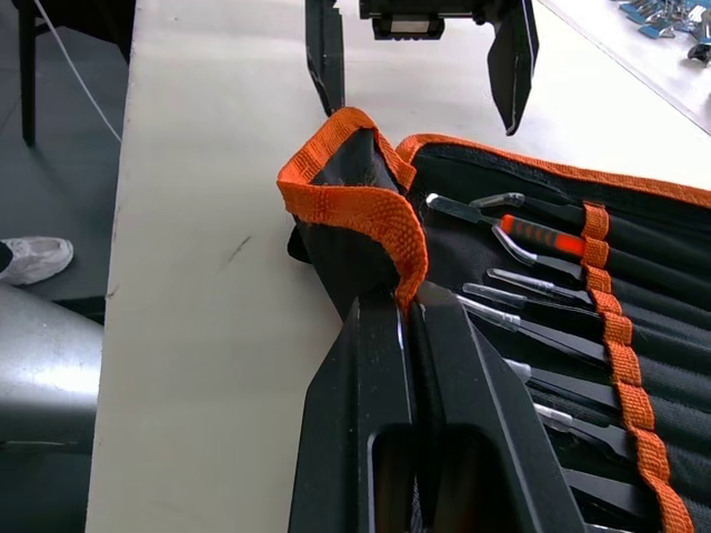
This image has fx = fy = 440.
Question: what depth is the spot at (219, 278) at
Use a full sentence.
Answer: The distance between the lens and the spot at (219, 278) is 5.8 inches.

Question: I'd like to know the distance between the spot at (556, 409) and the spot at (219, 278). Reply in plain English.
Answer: Straight-line distance, the spot at (556, 409) to the spot at (219, 278): 4.5 inches.

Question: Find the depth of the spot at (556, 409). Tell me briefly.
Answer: The depth of the spot at (556, 409) is 5.3 inches.

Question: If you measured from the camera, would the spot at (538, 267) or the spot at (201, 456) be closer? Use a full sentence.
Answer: Between the spot at (538, 267) and the spot at (201, 456), the one more in the foreground is the spot at (201, 456).

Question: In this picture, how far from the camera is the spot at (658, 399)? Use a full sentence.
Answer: The estimated depth of the spot at (658, 399) from the camera is 5.6 inches.

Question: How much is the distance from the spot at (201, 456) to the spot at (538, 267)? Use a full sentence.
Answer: The straight-line distance between the spot at (201, 456) and the spot at (538, 267) is 5.5 inches.

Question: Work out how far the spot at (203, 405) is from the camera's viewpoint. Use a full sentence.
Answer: The spot at (203, 405) appears at a camera distance of 4.7 inches.

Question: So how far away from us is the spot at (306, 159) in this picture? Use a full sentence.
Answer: From where the picture was taken, the spot at (306, 159) is about 5.6 inches away.

